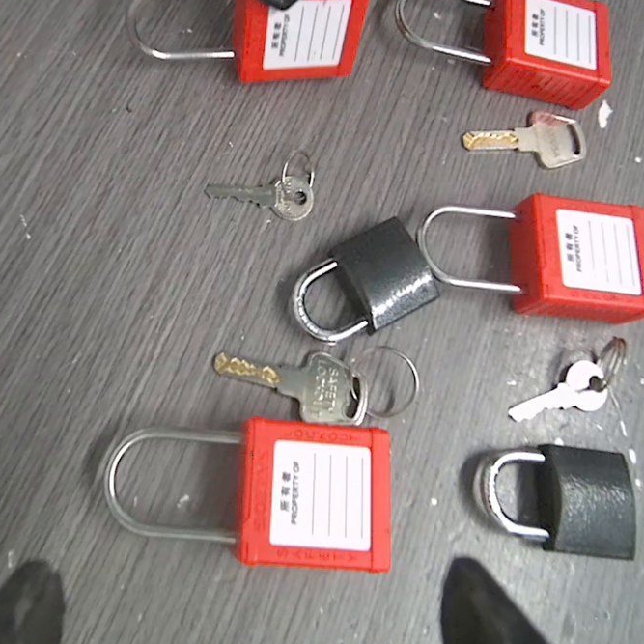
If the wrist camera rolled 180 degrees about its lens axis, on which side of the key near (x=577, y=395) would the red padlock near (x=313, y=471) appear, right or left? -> Right.
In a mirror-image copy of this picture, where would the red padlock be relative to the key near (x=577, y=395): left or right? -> Right.
